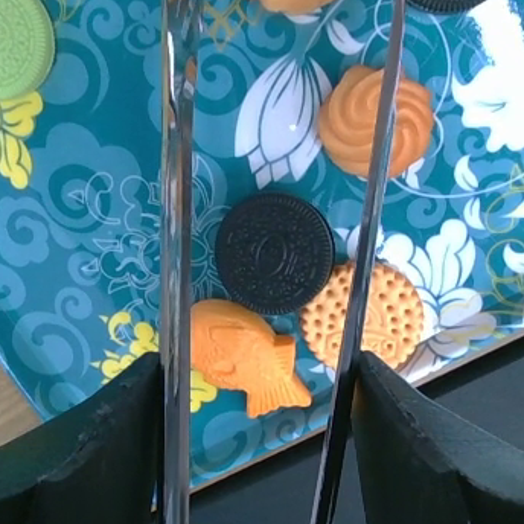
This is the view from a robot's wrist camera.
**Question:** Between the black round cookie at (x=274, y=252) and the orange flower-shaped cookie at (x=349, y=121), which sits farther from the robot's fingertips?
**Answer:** the orange flower-shaped cookie

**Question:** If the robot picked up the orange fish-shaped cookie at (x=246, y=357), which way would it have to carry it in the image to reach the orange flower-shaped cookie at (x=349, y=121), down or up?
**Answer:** up

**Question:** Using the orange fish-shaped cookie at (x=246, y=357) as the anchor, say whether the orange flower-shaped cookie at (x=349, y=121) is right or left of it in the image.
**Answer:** right

